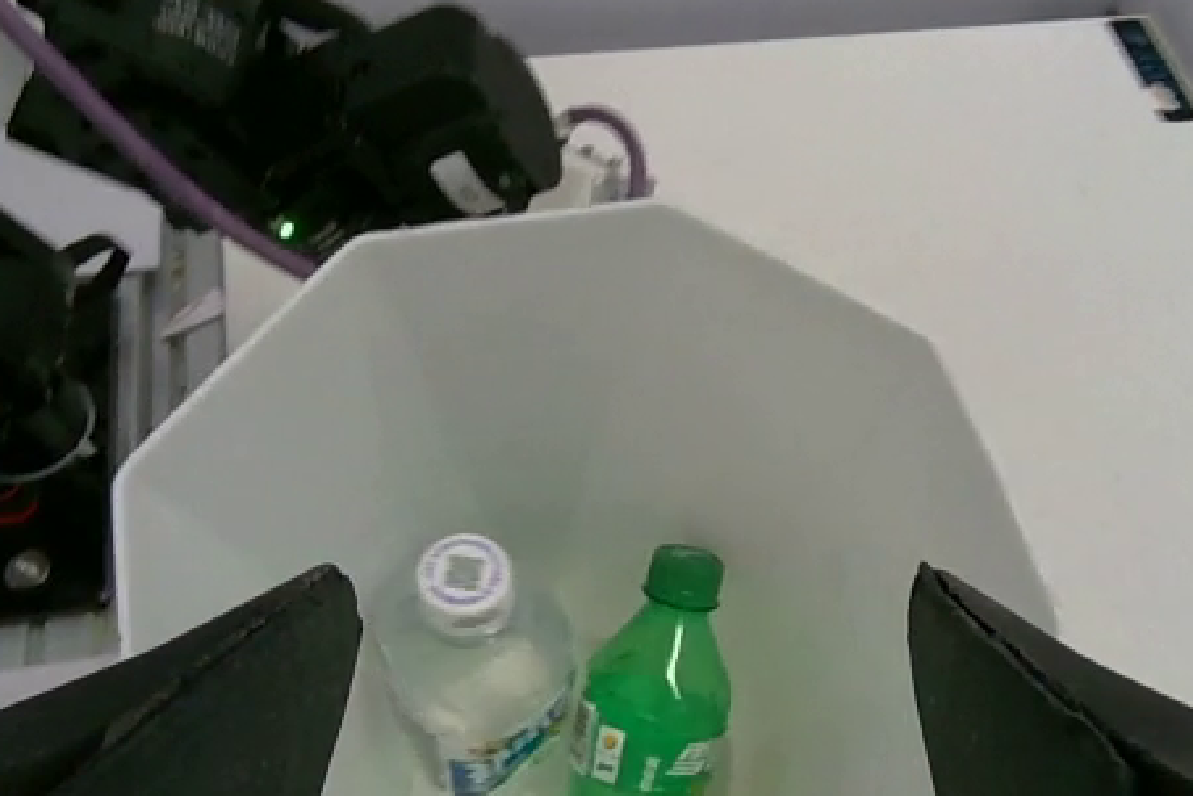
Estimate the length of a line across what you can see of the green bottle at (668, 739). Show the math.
Actual size: about 5.3 cm
Opposite edges: (579, 719), (717, 751)
Size in pixels = sqrt((717 - 579)^2 + (751 - 719)^2) = 142 px
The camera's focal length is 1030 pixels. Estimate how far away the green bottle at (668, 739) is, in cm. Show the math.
Distance from the camera = focal length * actual size / size in pixels = 1030 * 5.3 / 142 = 38.4 cm
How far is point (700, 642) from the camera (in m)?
0.38
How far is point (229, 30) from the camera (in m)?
0.33
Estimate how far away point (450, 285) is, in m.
0.30
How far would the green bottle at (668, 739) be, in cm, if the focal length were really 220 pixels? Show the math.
Distance from the camera = focal length * actual size / size in pixels = 220 * 5.3 / 142 = 8.2 cm
